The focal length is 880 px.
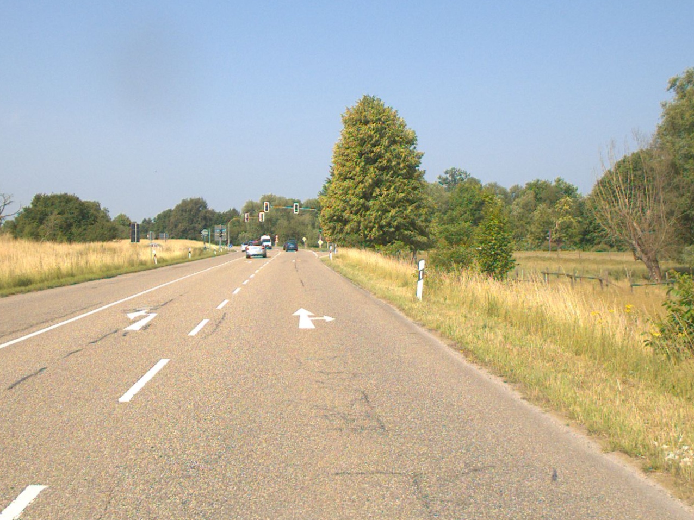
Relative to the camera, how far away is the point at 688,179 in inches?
2908

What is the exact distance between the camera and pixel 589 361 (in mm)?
11763

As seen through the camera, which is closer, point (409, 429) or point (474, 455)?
point (474, 455)

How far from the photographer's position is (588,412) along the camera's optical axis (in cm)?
771

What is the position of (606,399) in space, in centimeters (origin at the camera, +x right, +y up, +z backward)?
(241, -123, -834)

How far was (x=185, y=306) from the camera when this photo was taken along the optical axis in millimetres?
20601

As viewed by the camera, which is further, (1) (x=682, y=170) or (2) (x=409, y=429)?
(1) (x=682, y=170)

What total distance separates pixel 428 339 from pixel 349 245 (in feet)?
204

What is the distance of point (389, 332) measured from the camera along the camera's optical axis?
1470 centimetres

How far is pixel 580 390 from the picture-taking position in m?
8.46

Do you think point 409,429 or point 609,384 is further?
point 609,384

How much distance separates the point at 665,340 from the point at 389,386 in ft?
13.8

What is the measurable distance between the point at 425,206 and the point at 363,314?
201 feet

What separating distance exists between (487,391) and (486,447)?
8.00ft

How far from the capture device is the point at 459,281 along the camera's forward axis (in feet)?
86.1

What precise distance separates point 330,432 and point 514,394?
271 centimetres

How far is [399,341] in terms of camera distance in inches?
529

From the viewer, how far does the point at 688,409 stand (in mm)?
8554

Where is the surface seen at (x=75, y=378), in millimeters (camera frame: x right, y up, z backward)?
(-2978, -1248, -9527)

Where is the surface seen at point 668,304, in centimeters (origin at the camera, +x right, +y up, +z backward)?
(429, -56, -1203)

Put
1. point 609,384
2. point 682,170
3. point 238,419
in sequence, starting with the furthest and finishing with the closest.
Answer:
point 682,170 → point 609,384 → point 238,419

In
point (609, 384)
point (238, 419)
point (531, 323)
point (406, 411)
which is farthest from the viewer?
point (531, 323)

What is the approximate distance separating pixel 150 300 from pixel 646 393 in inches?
623
